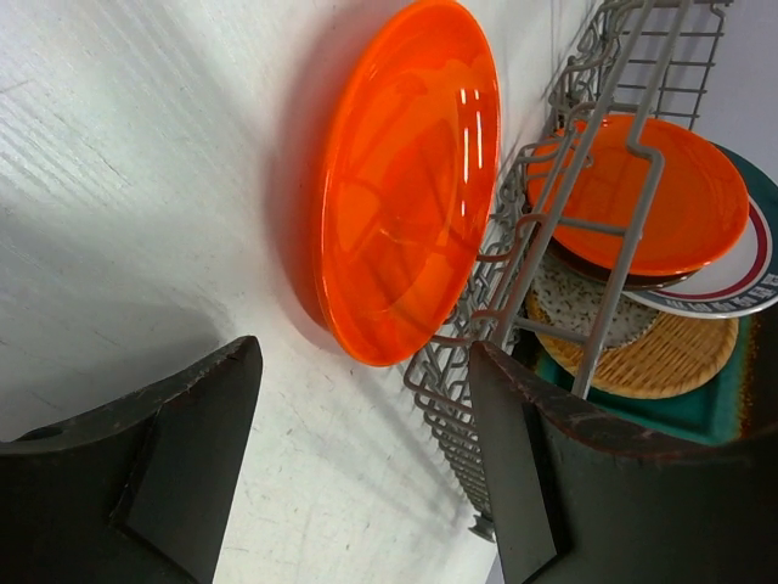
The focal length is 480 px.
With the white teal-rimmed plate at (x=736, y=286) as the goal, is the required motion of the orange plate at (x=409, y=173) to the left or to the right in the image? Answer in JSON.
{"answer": "right"}
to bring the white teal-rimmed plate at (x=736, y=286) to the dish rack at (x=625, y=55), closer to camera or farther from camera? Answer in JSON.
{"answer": "closer"}
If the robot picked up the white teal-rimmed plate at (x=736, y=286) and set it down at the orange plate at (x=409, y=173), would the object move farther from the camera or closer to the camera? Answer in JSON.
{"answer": "closer"}
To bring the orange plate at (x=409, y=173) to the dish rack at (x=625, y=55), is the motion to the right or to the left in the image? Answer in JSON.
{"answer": "right"}
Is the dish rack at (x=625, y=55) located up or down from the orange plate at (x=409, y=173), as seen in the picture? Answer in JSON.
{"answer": "up"}
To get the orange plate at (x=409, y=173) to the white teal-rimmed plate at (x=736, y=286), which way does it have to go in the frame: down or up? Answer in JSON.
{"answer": "down"}
